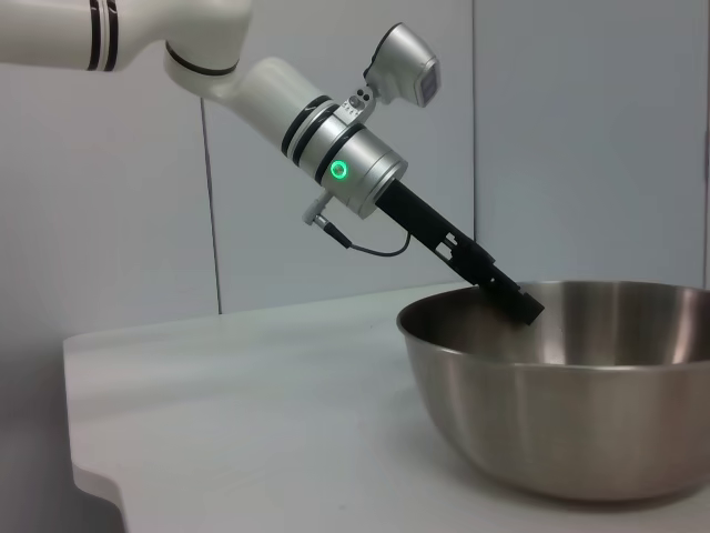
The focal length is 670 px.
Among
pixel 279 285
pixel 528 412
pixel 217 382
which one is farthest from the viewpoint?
pixel 279 285

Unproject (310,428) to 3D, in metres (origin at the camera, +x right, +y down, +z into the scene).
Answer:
(-0.038, 0.117, 0.491)

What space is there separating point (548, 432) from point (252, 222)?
1.974ft

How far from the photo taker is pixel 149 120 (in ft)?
2.642

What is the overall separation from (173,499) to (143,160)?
51.7cm

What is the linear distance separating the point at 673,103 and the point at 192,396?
54.6cm

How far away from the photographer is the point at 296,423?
0.499 meters

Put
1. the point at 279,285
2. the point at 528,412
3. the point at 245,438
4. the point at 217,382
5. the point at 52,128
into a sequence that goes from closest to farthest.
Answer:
the point at 528,412, the point at 245,438, the point at 217,382, the point at 52,128, the point at 279,285

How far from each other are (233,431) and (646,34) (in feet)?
1.860

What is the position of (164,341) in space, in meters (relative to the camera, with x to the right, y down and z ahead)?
(-0.223, 0.083, 0.761)

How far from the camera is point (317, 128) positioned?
1.690ft

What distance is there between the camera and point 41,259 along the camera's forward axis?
0.781 metres

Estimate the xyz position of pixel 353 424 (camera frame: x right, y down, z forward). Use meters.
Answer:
(-0.007, 0.115, 0.492)

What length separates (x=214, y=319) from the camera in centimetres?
86.9

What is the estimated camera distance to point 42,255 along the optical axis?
0.780 meters

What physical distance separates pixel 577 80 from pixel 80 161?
0.585m

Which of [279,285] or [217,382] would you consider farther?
[279,285]

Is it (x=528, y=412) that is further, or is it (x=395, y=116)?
(x=395, y=116)

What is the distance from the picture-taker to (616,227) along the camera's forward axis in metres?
0.782

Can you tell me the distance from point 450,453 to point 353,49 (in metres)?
0.619

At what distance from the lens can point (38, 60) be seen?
430 millimetres

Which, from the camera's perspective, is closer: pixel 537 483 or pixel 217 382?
pixel 537 483

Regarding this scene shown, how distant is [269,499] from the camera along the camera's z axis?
0.386 meters
